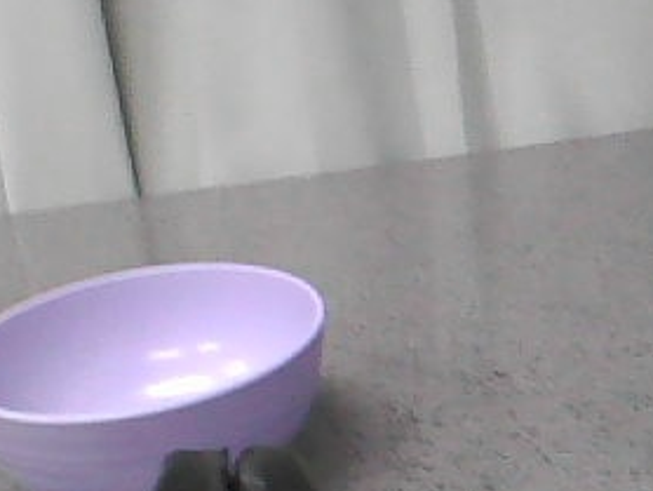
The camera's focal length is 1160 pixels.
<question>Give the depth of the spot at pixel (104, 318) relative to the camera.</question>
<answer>The spot at pixel (104, 318) sits about 46.7 centimeters away.</answer>
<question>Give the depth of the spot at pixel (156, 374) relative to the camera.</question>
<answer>The spot at pixel (156, 374) sits about 46.4 centimeters away.</answer>
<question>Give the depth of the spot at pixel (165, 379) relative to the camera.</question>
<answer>The spot at pixel (165, 379) sits about 46.3 centimeters away.</answer>
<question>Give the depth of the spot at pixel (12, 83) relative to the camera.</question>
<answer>The spot at pixel (12, 83) sits about 79.8 centimeters away.</answer>
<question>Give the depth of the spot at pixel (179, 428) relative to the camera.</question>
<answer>The spot at pixel (179, 428) sits about 35.3 centimeters away.</answer>
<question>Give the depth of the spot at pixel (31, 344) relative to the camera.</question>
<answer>The spot at pixel (31, 344) sits about 44.7 centimeters away.</answer>
